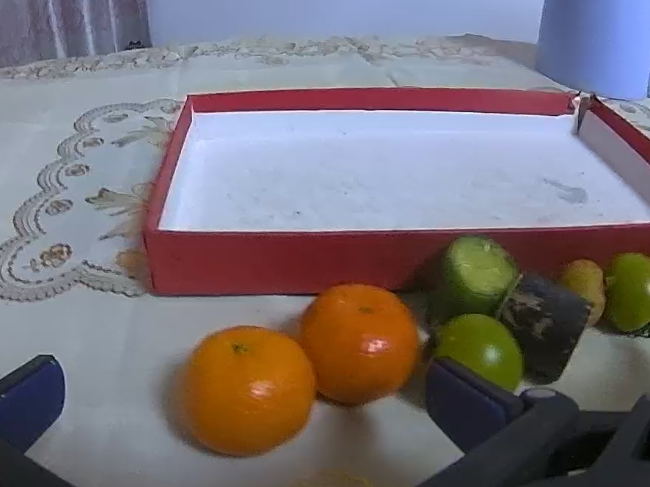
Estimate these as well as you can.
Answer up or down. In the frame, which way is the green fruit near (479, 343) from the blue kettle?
down

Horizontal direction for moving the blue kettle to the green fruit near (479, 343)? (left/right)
left

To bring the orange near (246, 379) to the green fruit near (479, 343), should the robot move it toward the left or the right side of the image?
right

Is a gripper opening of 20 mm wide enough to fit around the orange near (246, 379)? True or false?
False.

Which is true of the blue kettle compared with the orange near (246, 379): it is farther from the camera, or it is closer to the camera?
farther

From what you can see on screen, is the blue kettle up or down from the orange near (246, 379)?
up

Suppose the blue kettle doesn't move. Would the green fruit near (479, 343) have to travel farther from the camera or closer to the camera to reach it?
farther

